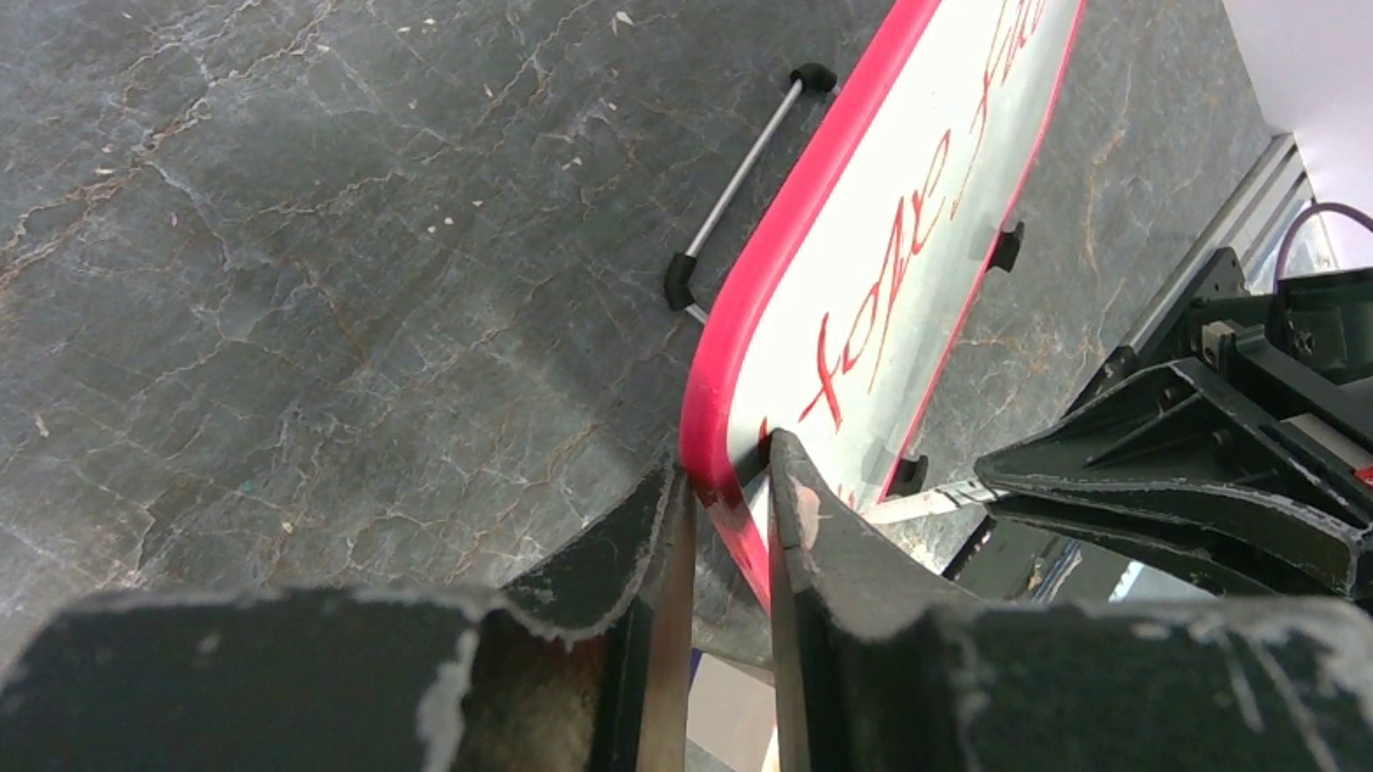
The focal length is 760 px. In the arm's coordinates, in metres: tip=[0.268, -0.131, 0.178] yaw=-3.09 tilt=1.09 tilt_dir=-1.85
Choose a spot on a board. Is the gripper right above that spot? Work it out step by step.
Board: at (776, 343)
Spot straight below the gripper: (503, 447)
Error right in the picture ≈ -0.007 m (measured in the arm's xy plane; from this camera angle, the point appears right of the landing spot)
Error up in the picture ≈ 0.017 m
Picture right, in the arm's axes = (cos(yaw), sin(yaw)) = (cos(-3.09), sin(-3.09)) = (-0.999, -0.052)
Picture up, in the arm's axes = (-sin(yaw), cos(yaw)) = (0.052, -0.999)
Move = error right × picture right + error up × picture up = -0.007 × (-0.999, -0.052) + 0.017 × (0.052, -0.999) = (0.008, -0.017) m
Goal = tip + move = (0.268, -0.131) + (0.008, -0.017) = (0.276, -0.148) m
Length of the move = √(0.008² + (-0.017)²) = 0.019 m
Lined up (within 0.02 m)? 0.019 < 0.02, so yes
